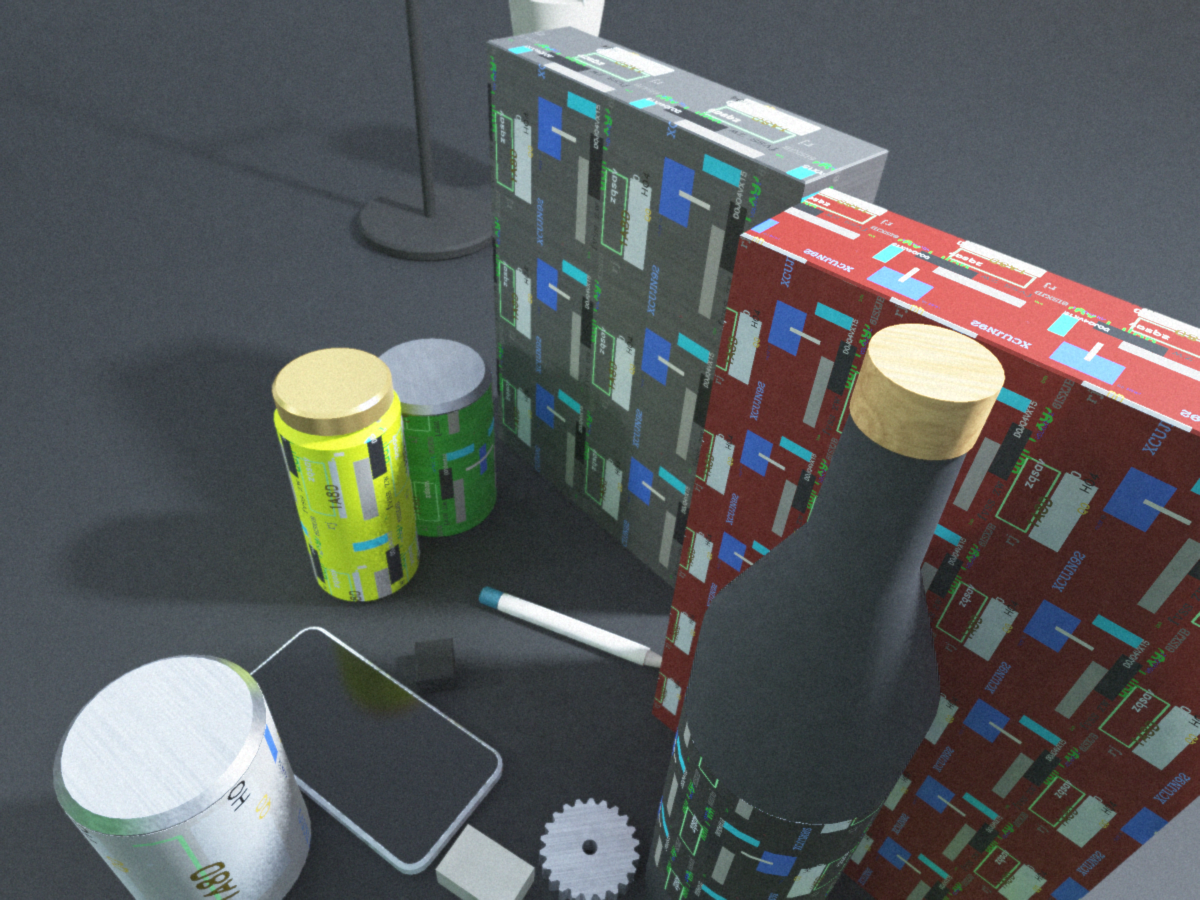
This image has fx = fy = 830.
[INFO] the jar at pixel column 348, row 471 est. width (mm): 60
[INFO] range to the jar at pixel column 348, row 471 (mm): 423
